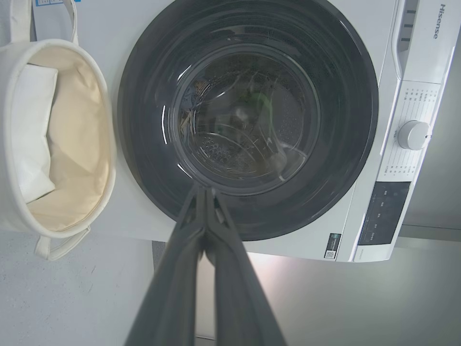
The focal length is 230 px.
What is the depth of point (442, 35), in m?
0.32
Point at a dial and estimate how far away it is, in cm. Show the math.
Pixel: (414, 133)
Endpoints: (411, 149), (417, 120)
Apparent size = sqrt((417 - 411)**2 + (149 - 120)**2) = 30 px
Real size ~ 4.6 cm
Distance from the camera = focal length * real size / apparent size = 230 * 4.6 / 30 = 35.3 cm
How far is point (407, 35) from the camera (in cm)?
33.1
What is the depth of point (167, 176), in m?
0.48
